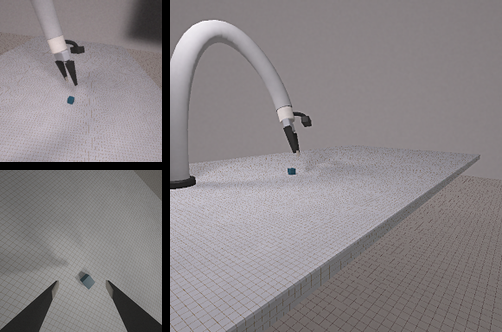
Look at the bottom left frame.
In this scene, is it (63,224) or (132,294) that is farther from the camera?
(132,294)

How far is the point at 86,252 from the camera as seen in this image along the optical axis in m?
0.18

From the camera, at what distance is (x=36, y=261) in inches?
5.93

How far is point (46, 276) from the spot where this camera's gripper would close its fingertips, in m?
0.09

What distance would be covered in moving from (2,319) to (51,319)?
0.269ft

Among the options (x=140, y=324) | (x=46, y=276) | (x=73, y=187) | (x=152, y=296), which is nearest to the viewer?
(x=140, y=324)

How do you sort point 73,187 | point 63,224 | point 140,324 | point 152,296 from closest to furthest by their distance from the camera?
point 140,324 < point 63,224 < point 73,187 < point 152,296

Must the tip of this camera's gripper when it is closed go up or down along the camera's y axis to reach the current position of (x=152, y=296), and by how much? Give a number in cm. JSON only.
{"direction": "down", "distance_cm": 9.6}

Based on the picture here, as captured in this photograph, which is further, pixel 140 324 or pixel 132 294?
pixel 132 294

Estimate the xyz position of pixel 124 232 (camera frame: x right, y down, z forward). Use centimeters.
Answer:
(14.0, -5.8, 22.9)

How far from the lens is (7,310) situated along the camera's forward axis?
0.420 ft

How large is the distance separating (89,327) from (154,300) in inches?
8.68

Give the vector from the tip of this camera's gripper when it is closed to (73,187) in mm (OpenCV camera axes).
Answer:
(-23, -222, 95)

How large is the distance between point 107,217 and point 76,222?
0.331ft

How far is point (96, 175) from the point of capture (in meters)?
0.23

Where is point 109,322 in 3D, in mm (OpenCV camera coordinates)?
(69, 176, 176)

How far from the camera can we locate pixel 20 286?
0.14m

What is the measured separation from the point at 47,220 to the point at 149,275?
342 millimetres

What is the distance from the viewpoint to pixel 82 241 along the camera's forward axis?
18.5cm

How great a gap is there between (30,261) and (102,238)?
0.18 m

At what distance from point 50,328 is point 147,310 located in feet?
0.88

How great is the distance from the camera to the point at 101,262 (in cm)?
19.2

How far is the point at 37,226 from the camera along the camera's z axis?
16.1cm

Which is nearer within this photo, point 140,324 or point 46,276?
point 140,324

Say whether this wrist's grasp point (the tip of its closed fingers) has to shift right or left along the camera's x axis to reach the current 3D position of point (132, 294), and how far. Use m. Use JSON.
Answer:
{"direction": "right", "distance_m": 0.145}

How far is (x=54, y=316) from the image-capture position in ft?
0.48

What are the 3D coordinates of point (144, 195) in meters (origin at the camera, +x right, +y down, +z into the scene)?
(0.252, -0.219, 0.284)
